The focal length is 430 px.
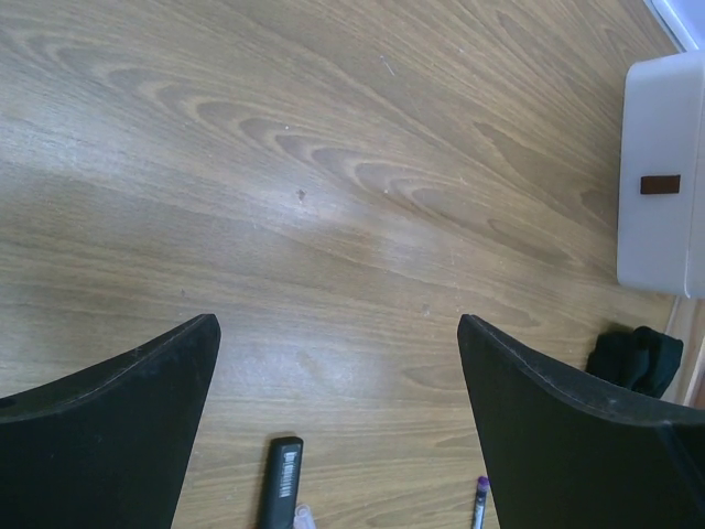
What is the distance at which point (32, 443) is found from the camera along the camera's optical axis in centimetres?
6.5

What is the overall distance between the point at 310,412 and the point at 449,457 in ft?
0.59

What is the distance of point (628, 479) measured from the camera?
59mm

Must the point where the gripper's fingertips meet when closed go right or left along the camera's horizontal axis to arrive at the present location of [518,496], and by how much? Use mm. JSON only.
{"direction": "right", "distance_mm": 43}

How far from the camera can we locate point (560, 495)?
0.254 feet

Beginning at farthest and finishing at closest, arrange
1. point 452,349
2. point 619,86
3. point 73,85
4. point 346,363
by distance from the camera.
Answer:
1. point 619,86
2. point 452,349
3. point 346,363
4. point 73,85

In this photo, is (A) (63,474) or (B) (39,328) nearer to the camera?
(A) (63,474)

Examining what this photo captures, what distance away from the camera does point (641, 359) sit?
50.7cm

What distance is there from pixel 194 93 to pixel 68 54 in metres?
0.06

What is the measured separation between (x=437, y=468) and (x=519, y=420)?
1.176 feet

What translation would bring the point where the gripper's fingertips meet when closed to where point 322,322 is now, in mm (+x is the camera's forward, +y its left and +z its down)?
(166, 18, 20)

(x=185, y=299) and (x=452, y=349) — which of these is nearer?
(x=185, y=299)

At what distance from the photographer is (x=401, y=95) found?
1.057 feet

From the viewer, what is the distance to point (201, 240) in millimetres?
258

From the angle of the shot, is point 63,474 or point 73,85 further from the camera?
point 73,85

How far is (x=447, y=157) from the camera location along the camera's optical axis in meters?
0.36

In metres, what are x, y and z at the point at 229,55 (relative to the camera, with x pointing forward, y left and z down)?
(0.250, 0.074, -0.125)

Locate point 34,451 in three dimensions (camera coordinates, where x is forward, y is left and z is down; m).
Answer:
(0.065, 0.049, 0.028)

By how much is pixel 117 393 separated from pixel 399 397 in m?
0.31

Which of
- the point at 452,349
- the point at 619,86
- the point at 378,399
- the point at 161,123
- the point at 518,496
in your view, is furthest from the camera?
the point at 619,86

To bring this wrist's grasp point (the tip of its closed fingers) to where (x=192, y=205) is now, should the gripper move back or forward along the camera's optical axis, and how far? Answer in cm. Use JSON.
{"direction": "forward", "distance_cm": 10.3}

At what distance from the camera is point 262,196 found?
27.5 cm

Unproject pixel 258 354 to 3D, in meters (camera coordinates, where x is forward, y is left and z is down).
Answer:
(0.291, 0.065, 0.057)

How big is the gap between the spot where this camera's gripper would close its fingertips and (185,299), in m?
0.15

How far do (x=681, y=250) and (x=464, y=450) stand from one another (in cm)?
33.3

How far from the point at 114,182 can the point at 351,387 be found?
21.9 cm

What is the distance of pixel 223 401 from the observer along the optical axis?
282mm
